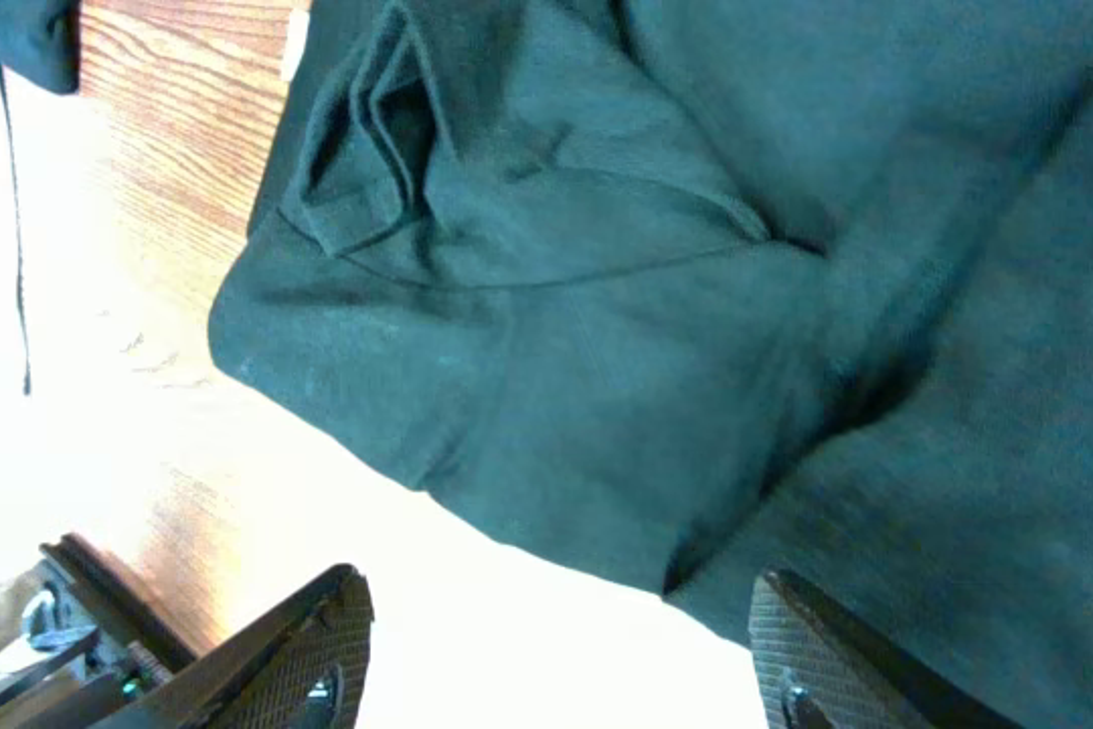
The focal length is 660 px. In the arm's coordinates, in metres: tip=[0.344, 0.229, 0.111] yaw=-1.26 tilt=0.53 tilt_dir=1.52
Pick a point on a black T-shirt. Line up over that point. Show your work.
Black T-shirt: pixel (729, 264)
Going straight down, the gripper lands at: (718, 432)
Gap right in the picture ≈ -0.002 m
Gap up in the picture ≈ 0.040 m
Picture right, in the arm's axes = (cos(yaw), sin(yaw)) = (cos(-1.26), sin(-1.26)) = (0.306, -0.952)
Picture up, in the arm's axes = (-sin(yaw), cos(yaw)) = (0.952, 0.306)
Move = gap right × picture right + gap up × picture up = -0.002 × (0.306, -0.952) + 0.040 × (0.952, 0.306) = (0.037, 0.014) m
New position = tip + move = (0.344, 0.229) + (0.037, 0.014) = (0.381, 0.243) m
Length of the move = √(0.037² + 0.014²) = 0.040 m
Lined up already (within 0.02 m)? 0.040 ≥ 0.02, so no
